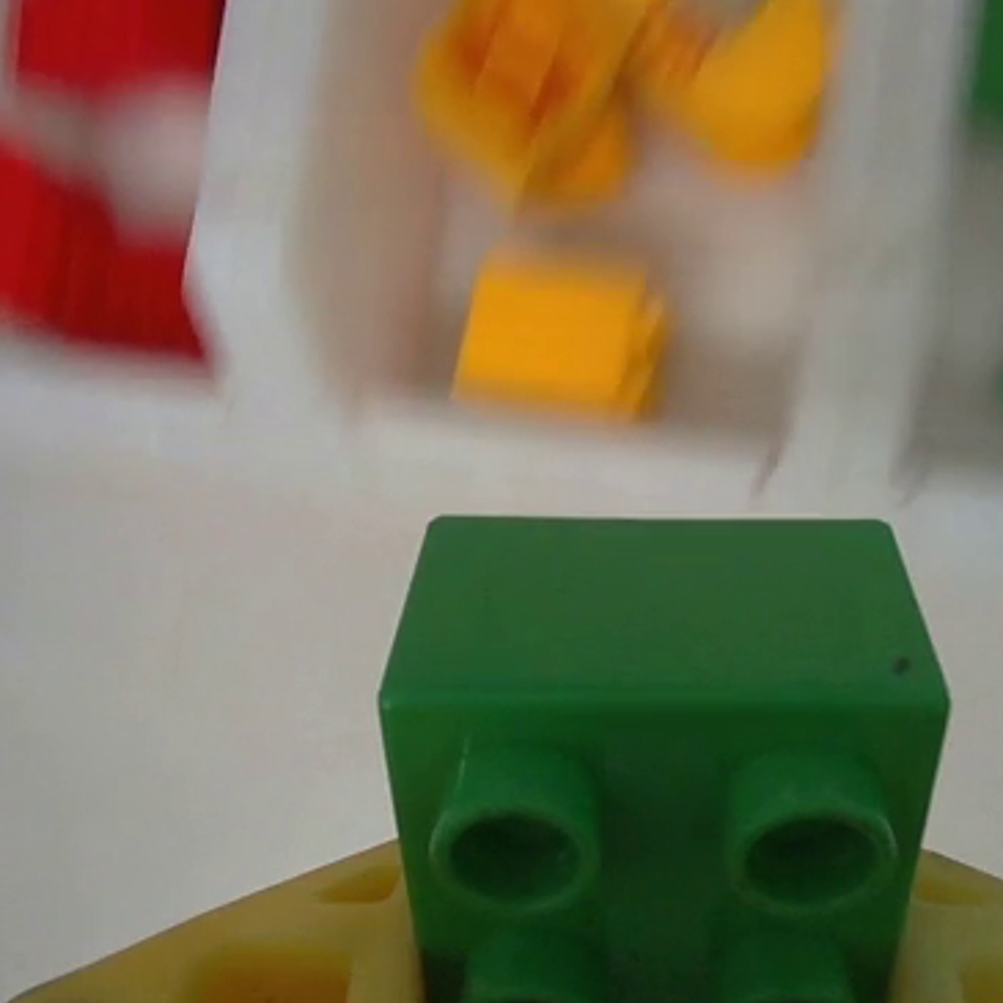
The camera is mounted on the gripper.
Along the camera's axes, how far is it from the green brick located at (666, 729) to the orange-yellow brick located at (564, 333) in each of left/right, up/down and forward/back? No need to be exact. 2 cm to the left; 5 cm up; 18 cm forward
does moving the red lego located at (116, 17) to the green brick located at (666, 729) mean bringing it closer to the camera or farther from the camera? Closer
Given that the orange-yellow brick located at (564, 333) won't move, must the red lego located at (116, 17) go left or right to reach it? Right
From what you can see, is the orange-yellow brick located at (564, 333) too wide to fit between fingers opened to 3 cm? Reply YES or NO. YES
For reaching the red lego located at (116, 17), does the green brick located at (666, 729) go up or down in the picture? Up
